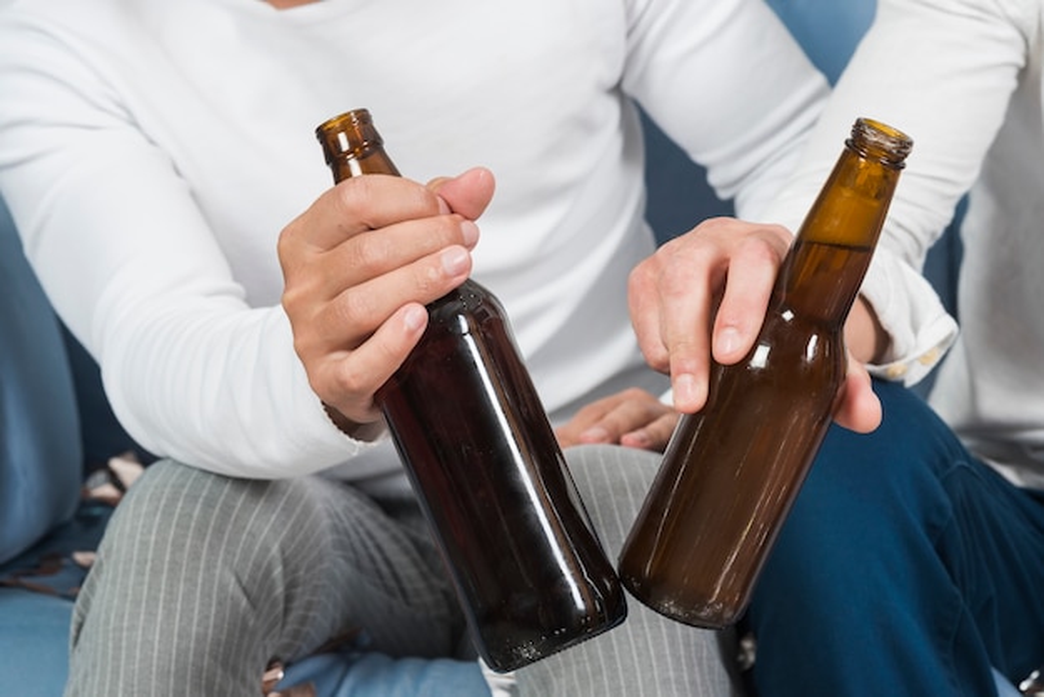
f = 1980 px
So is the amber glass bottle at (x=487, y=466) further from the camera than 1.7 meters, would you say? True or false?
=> false
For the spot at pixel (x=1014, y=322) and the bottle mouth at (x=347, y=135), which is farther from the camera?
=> the spot at pixel (x=1014, y=322)
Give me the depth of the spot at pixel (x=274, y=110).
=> 1.28 meters
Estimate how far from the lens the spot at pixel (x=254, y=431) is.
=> 1.07 meters
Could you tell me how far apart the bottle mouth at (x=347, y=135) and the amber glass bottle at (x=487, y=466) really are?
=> 0.16 meters
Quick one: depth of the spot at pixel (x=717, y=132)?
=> 1.36 meters
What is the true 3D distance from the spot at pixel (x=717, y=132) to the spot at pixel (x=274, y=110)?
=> 0.30 meters
